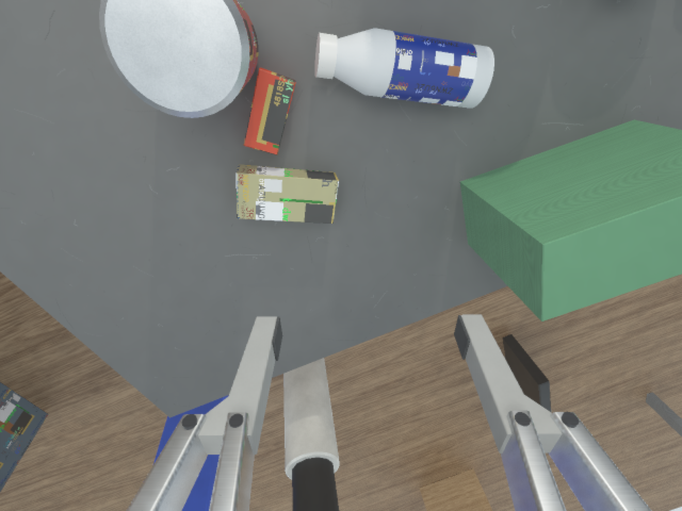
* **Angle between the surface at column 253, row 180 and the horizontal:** 2 degrees
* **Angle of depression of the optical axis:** 58 degrees
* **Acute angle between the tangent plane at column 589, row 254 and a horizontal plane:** 0 degrees
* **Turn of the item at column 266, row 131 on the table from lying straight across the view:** 71 degrees
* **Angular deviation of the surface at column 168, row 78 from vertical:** 90 degrees
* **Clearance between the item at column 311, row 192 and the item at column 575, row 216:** 134 millimetres
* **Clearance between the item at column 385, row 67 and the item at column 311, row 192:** 75 millimetres
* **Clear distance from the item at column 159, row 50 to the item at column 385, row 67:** 45 millimetres
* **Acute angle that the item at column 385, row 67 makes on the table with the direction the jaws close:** 8 degrees
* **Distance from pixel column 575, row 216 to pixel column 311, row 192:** 216 millimetres
